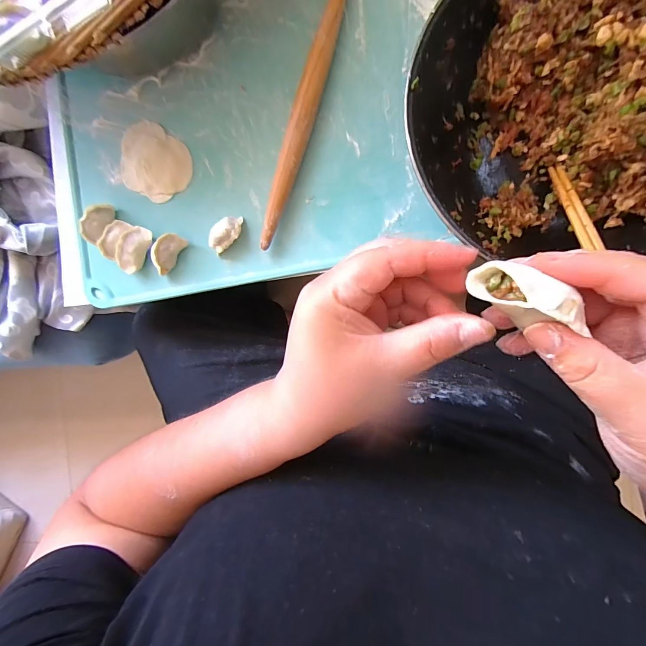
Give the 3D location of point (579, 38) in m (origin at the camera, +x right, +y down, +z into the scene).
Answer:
(0.221, -0.245, 0.286)

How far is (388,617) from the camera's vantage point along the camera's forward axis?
13.8 cm

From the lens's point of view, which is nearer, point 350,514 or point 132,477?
point 350,514

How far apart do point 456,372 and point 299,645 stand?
9.99 inches

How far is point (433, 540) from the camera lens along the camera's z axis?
15.5 cm

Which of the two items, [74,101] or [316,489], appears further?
[74,101]

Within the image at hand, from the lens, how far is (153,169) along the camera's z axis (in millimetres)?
396

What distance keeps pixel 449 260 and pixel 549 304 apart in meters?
0.043

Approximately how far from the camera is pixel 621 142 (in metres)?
0.282

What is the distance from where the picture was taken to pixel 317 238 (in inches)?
15.02

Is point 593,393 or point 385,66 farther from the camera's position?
point 385,66

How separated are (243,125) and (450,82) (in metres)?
0.229

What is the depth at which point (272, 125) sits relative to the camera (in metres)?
0.388

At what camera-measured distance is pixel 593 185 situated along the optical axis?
327 mm

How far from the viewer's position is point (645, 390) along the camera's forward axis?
0.123 metres

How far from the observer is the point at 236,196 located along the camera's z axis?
1.294 ft

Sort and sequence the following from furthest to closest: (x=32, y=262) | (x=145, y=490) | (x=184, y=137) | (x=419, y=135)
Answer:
(x=32, y=262) > (x=184, y=137) > (x=419, y=135) > (x=145, y=490)

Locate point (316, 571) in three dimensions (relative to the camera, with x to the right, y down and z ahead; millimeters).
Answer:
(-3, 109, 146)

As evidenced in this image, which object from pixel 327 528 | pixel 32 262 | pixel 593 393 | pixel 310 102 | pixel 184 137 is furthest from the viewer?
pixel 32 262

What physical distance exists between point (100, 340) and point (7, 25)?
0.485 m

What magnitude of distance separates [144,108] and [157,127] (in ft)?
0.100

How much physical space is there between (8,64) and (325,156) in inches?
11.73

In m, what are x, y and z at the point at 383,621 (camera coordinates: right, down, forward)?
(0.025, 0.124, 0.137)
